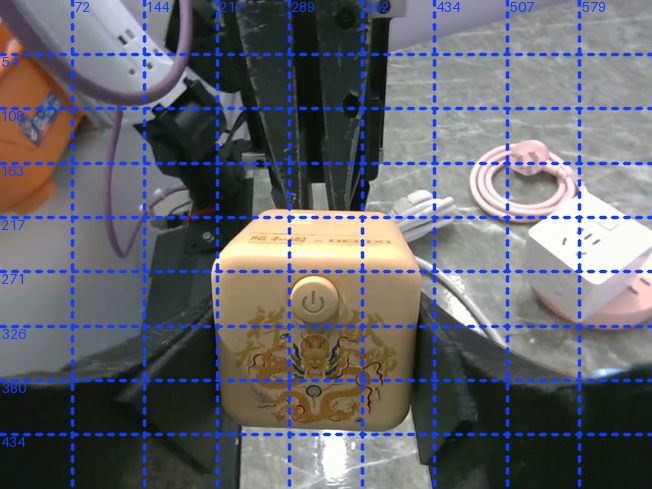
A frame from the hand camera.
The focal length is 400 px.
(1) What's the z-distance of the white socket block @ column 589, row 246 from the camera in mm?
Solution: Looks like 271 millimeters.
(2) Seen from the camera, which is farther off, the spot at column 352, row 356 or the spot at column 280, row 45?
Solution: I'd go with the spot at column 280, row 45.
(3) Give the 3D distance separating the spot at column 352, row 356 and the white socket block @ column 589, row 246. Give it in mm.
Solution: 239 millimeters
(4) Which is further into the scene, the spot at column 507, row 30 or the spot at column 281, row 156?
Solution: The spot at column 507, row 30 lies farther out.
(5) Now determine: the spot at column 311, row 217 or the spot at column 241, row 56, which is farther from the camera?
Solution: The spot at column 241, row 56 is deeper.
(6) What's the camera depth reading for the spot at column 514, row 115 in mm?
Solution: About 492 millimeters from the camera.
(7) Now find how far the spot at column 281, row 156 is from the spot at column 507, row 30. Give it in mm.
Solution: About 602 millimeters.
